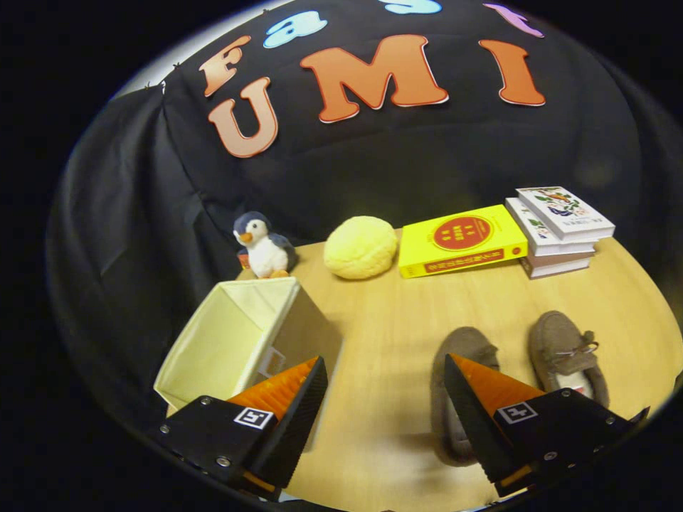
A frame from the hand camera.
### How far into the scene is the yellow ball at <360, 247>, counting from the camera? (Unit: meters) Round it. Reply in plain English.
The camera is separated from the yellow ball at <360, 247> by 0.47 meters.

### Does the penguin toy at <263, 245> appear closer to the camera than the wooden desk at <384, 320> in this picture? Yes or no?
No

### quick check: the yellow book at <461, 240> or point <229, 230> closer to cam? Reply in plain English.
The nearer to the camera, of the yellow book at <461, 240> and point <229, 230>, is the yellow book at <461, 240>.

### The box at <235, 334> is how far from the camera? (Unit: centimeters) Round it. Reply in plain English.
Measured from the camera, the box at <235, 334> is 39 centimeters away.

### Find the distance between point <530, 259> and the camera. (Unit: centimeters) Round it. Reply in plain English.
From the lens, point <530, 259> is about 34 centimeters away.

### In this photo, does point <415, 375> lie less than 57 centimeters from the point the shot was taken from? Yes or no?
Yes

